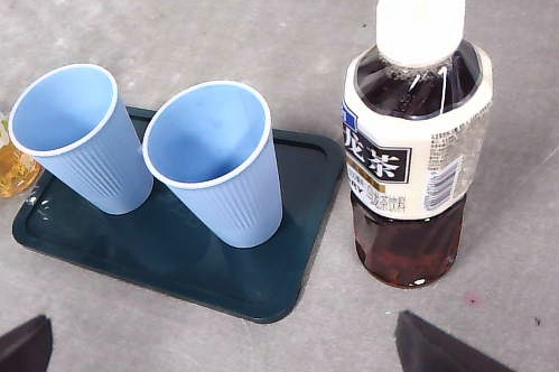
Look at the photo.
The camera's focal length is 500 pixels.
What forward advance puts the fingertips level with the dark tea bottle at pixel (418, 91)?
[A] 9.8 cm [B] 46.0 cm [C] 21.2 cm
[A] 9.8 cm
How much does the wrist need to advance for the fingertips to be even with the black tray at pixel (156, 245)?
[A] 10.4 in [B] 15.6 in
[A] 10.4 in
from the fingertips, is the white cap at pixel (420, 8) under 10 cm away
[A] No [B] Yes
[A] No
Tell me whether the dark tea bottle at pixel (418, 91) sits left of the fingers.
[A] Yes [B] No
[B] No
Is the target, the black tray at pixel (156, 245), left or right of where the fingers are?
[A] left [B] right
[A] left
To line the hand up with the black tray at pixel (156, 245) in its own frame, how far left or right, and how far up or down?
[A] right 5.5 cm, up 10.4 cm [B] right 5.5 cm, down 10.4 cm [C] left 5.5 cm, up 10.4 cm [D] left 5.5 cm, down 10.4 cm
[D] left 5.5 cm, down 10.4 cm
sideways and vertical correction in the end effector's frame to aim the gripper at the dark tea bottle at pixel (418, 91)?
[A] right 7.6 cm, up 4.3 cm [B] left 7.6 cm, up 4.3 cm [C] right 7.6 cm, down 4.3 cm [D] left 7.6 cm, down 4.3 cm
[A] right 7.6 cm, up 4.3 cm
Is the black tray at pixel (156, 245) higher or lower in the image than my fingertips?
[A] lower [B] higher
[B] higher
